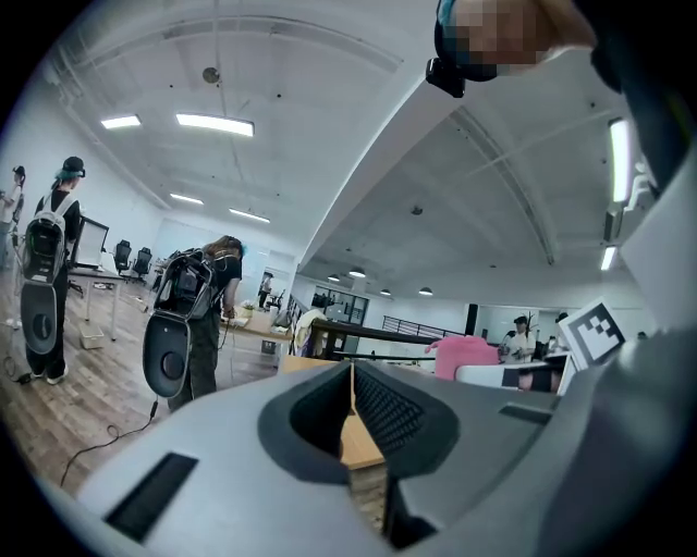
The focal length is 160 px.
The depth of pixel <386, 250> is 528.6cm.
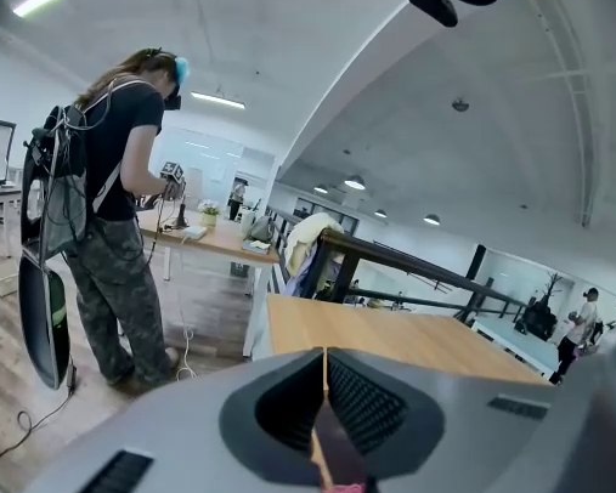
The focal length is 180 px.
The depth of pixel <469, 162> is 276.1cm.
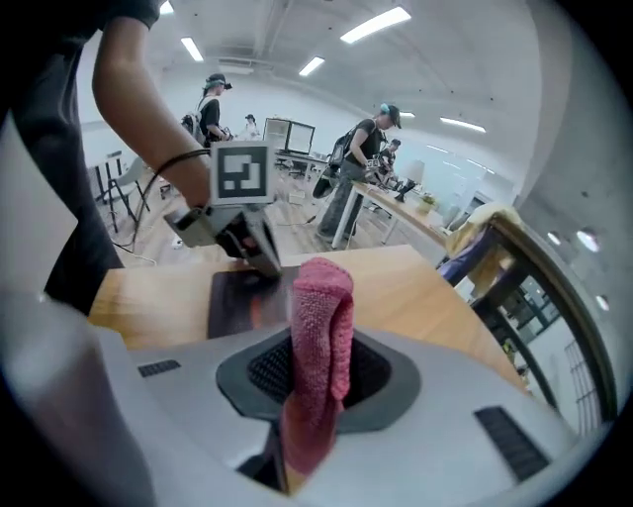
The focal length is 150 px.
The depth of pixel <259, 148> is 12.6cm.
